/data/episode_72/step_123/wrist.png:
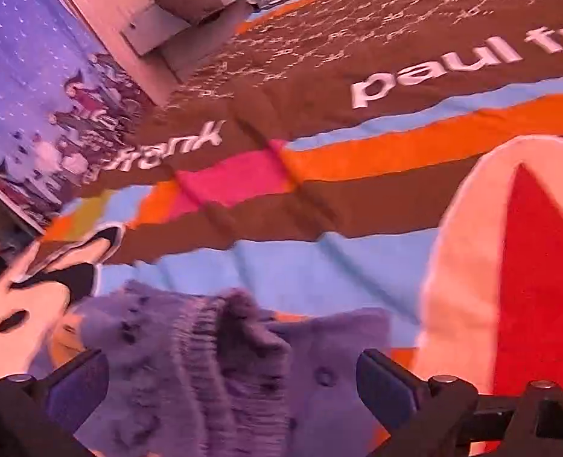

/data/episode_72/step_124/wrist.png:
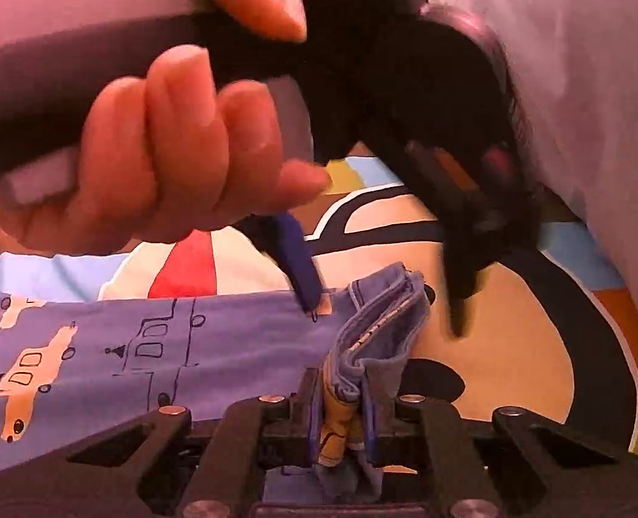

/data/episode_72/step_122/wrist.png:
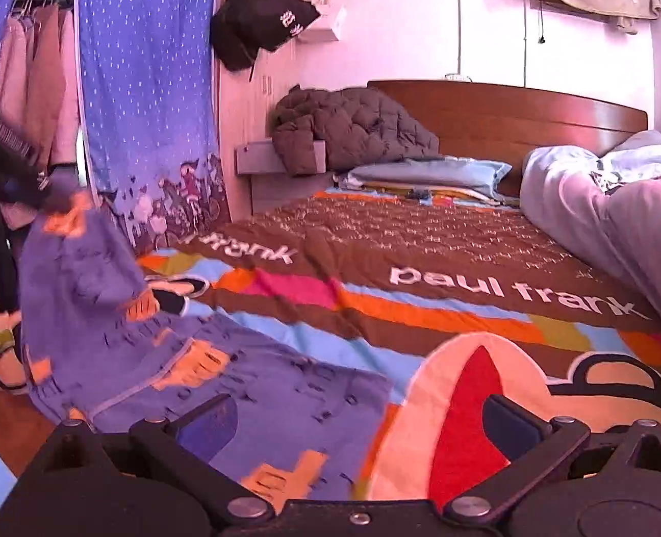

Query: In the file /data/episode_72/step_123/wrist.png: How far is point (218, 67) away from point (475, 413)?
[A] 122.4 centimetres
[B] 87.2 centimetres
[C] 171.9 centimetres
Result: B
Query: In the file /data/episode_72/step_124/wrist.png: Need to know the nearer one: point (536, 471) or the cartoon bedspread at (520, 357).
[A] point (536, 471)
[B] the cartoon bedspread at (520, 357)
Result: A
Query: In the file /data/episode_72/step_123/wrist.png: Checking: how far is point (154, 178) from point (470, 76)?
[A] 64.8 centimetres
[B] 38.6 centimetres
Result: B
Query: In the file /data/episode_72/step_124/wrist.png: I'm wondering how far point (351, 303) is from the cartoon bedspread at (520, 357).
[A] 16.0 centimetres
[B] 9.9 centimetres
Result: B
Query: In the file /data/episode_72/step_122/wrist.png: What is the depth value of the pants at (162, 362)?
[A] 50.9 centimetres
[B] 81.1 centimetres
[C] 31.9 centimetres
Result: C
